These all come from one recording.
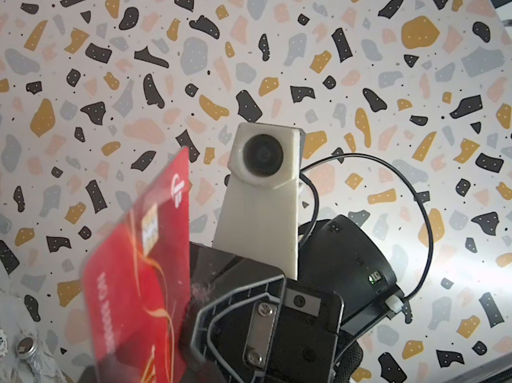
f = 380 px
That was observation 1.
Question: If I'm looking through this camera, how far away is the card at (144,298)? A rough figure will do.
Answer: The card at (144,298) sits about 9 cm away.

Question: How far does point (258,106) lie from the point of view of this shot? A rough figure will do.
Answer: Somewhere near 66 cm.

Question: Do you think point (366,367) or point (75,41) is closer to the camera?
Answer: Point (75,41) is nearer.

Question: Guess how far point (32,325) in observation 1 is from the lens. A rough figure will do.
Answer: Its depth is about 52 cm.

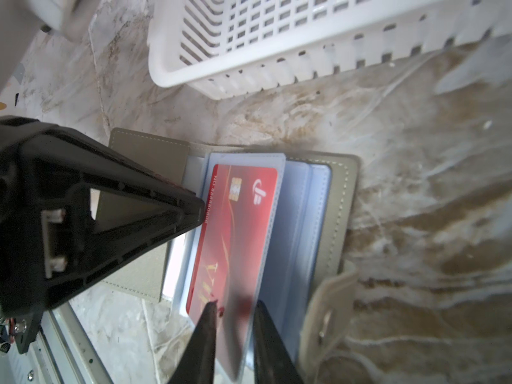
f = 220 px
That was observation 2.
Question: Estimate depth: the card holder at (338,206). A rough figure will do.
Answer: Somewhere near 10 cm.

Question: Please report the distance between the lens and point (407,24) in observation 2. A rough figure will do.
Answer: I'd say 8 cm.

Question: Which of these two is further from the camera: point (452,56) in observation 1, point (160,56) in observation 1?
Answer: Point (452,56) in observation 1 is the farther one.

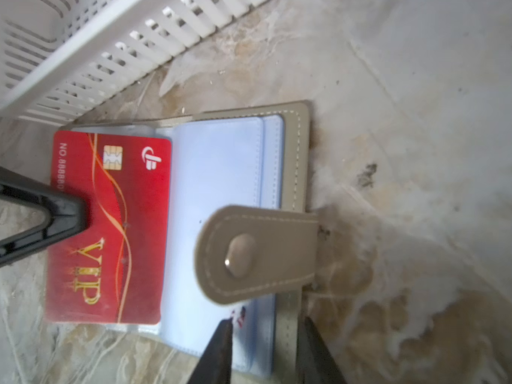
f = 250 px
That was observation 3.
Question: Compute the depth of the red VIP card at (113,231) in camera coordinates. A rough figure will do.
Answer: Close to 13 cm.

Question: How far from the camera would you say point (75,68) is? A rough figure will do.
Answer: Maybe 12 cm.

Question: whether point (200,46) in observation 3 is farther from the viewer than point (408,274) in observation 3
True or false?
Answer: True

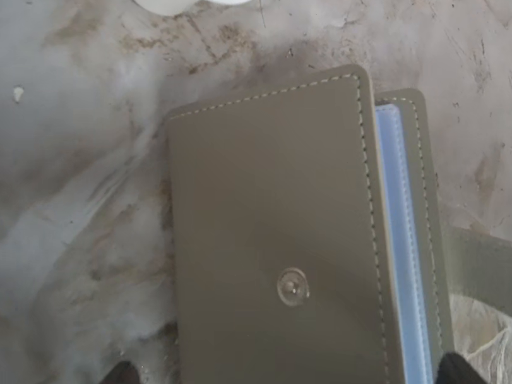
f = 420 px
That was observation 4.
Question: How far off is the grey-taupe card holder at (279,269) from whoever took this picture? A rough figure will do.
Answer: 11 cm from the camera.

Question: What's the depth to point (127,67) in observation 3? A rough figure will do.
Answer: About 13 cm.

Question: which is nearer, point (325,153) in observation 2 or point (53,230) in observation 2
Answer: Point (53,230) in observation 2.

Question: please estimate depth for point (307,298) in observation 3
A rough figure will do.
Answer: Its depth is about 10 cm.

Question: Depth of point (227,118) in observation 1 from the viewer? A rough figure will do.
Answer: It's 65 cm away.

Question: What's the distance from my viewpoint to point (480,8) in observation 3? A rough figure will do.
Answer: Around 8 cm.

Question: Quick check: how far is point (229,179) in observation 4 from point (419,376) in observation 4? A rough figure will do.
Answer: It comes to 8 cm.

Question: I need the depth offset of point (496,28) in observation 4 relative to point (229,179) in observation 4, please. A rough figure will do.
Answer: Close to 20 cm.

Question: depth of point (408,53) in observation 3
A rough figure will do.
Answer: 9 cm or so.

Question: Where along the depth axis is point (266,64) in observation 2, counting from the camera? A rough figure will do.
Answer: That's 10 cm.

